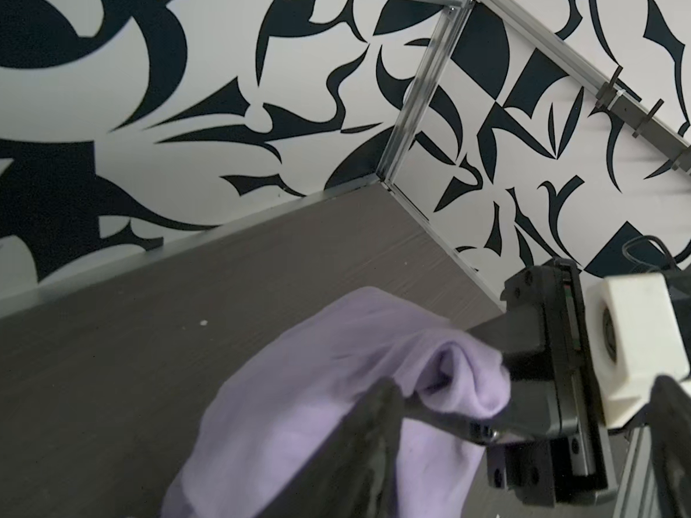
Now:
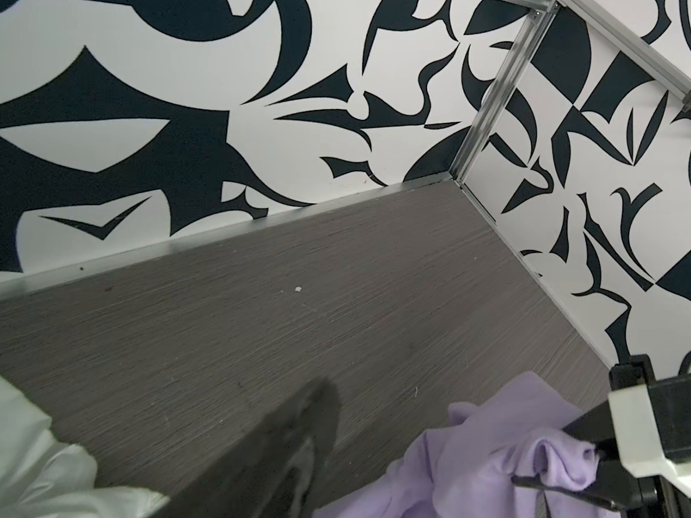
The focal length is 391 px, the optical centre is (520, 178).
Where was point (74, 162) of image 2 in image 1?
out of view
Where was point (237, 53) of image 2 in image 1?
[92, 78]
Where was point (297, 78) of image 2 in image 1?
[176, 98]
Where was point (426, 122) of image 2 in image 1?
[342, 127]
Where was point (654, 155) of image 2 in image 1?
[575, 148]
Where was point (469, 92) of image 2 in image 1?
[388, 93]
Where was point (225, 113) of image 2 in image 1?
[89, 144]
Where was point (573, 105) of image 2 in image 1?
[496, 101]
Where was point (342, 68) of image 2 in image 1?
[232, 82]
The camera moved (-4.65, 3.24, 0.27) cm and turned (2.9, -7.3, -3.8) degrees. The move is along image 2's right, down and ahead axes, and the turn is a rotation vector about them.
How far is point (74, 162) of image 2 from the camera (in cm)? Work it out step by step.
Match in image 1: out of view, so can't triangulate
Estimated depth ≈ 39.4 cm
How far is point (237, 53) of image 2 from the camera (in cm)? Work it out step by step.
Match in image 1: (92, 78)
Lens distortion: small, but non-square pixels can throw off triangulation
Estimated depth ≈ 43.6 cm
